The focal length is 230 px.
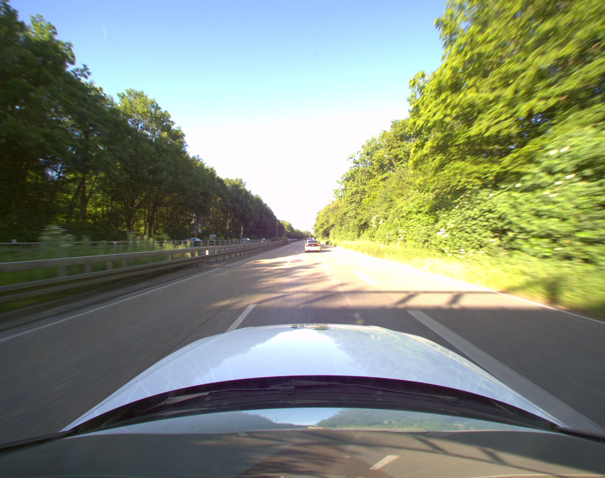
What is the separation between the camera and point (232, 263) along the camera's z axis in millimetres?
14964

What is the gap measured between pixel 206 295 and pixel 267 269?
528 cm

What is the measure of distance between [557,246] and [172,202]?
151 ft

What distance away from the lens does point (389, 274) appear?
31.0 feet

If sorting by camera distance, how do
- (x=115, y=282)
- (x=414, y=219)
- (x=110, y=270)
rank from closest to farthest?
(x=110, y=270), (x=115, y=282), (x=414, y=219)

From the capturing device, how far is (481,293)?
20.4 feet

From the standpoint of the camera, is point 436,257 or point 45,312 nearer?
point 45,312

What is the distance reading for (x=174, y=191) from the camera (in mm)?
33774

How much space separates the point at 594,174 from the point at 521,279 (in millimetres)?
3686

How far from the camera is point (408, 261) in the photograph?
501 inches

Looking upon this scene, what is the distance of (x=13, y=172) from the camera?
1798 cm

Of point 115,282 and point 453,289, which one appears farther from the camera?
point 115,282

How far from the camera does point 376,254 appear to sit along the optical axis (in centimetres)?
1847

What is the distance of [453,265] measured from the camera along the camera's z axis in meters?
9.27

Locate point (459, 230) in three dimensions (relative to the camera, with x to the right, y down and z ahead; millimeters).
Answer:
(7618, -346, 11301)

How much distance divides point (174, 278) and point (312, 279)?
553 centimetres

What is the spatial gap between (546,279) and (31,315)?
442 inches

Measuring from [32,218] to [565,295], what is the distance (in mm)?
32573

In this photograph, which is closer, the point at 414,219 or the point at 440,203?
the point at 440,203

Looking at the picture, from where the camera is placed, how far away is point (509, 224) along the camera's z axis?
8680 millimetres

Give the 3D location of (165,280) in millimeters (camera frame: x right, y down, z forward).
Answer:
(-5294, 1595, 8471)

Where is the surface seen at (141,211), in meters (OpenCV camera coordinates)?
(-25.44, -3.94, 34.79)

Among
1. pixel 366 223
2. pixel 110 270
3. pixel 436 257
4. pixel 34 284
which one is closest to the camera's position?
pixel 34 284
